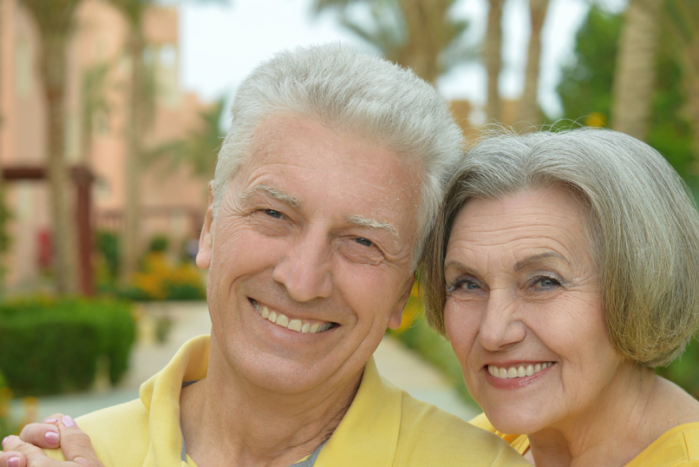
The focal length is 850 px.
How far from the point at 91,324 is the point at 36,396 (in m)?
1.04

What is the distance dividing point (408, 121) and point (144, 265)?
26.8 metres

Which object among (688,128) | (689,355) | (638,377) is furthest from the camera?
(688,128)

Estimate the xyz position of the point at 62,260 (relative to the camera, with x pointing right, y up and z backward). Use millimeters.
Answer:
(-5215, -498, -15471)

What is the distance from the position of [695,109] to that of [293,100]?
16.5 ft

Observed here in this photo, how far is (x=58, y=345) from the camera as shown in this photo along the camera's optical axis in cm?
1018

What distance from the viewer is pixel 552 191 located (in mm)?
2017

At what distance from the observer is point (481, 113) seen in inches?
804

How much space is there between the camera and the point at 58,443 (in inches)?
80.0

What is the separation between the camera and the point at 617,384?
2.19 meters

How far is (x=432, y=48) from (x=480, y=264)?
60.6 ft

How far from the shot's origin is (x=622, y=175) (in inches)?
77.3

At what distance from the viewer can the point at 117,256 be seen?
30948 millimetres

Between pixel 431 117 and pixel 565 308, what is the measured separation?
1.79 feet

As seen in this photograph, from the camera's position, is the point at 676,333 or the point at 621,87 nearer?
the point at 676,333

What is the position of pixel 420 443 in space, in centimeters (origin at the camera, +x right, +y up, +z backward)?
(17, -49, -198)

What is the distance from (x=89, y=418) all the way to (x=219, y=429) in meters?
0.36

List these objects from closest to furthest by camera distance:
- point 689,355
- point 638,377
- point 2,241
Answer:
point 638,377 → point 689,355 → point 2,241

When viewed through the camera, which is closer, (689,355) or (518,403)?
(518,403)

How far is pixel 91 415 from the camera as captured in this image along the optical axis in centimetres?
219

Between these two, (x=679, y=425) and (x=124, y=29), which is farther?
(x=124, y=29)

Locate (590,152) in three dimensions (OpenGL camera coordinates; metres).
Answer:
(0.57, 0.19, -2.00)

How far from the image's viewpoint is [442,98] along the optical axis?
2023mm
